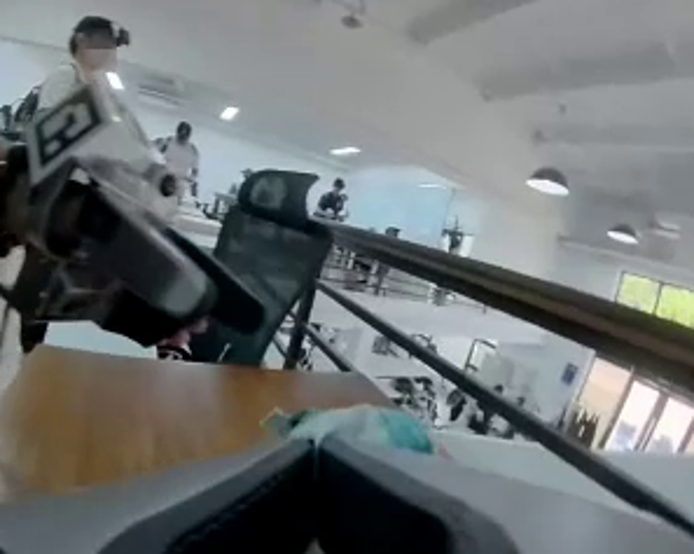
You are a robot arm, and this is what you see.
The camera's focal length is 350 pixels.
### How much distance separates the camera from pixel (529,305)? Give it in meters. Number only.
0.57

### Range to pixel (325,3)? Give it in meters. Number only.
3.59

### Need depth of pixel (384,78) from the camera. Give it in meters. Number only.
4.32

